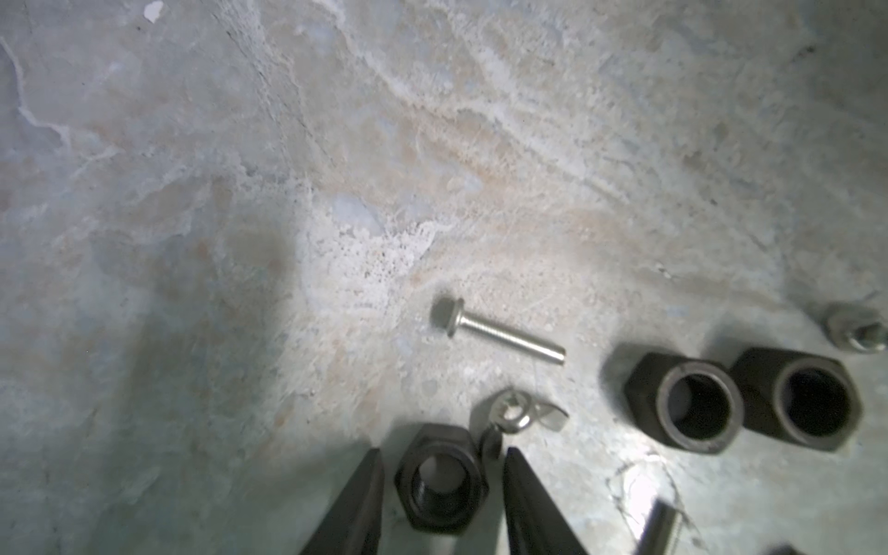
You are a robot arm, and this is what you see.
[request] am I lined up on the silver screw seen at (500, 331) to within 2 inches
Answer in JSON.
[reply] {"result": true}
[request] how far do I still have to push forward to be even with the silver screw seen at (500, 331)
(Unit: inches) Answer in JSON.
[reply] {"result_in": 0.7}
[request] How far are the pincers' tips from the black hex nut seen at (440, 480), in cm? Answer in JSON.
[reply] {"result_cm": 0.6}
